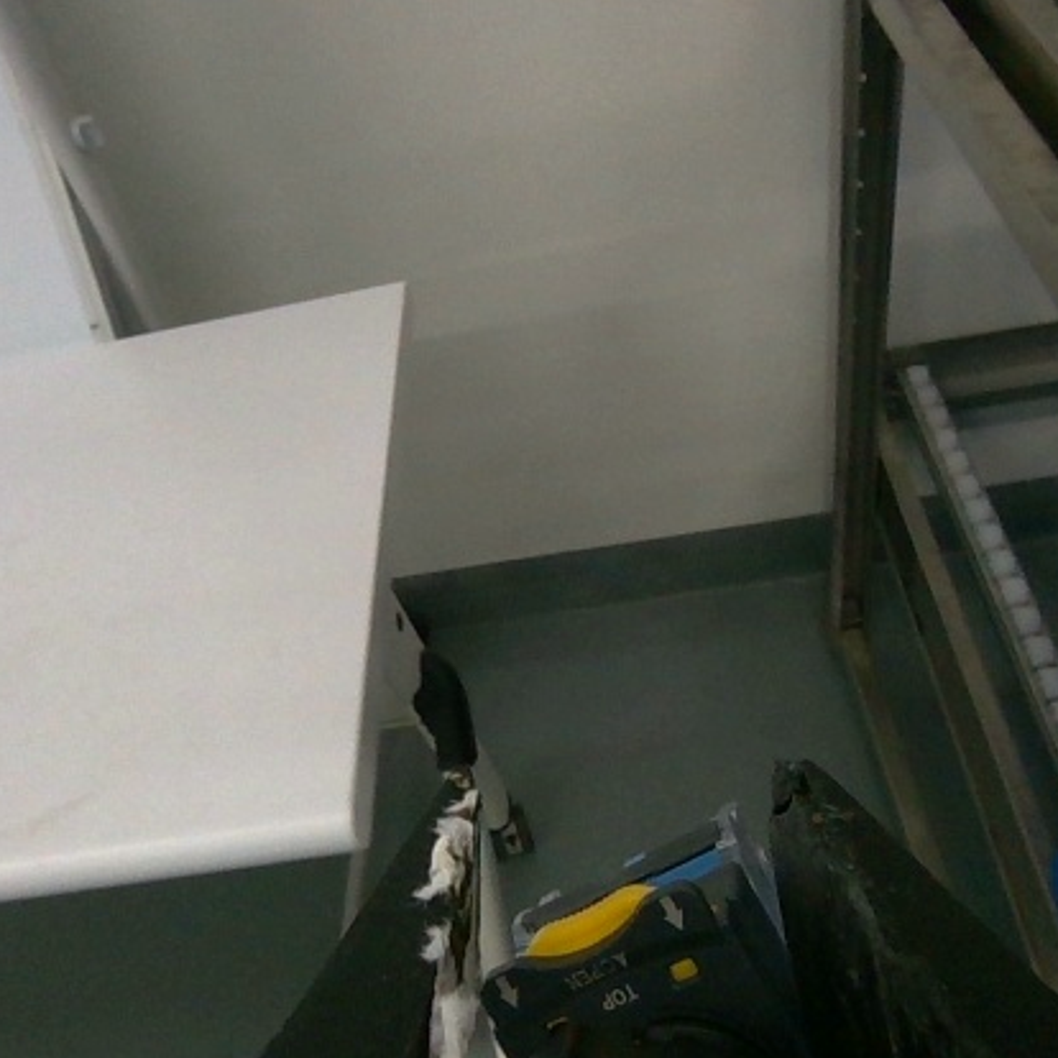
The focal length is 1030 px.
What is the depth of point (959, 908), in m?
0.077
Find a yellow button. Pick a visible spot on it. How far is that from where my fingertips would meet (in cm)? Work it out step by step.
Where the fingertips would meet: pixel (636, 809), depth: about 10.0 cm
Yellow button: pixel (589, 926), depth: about 9.9 cm
Forward = object depth - fingertip depth = 9.9 - 10.0 = -0.1 cm
Right of the fingertips: about -0.5 cm
Down from the fingertips: about 1.1 cm
Straight-line distance = sqrt(forward^2 + right^2 + down^2) = sqrt((-0.1)^2 + (-0.5)^2 + 1.1^2) = 1.2 cm
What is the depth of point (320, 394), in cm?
70.5
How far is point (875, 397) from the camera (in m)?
1.051
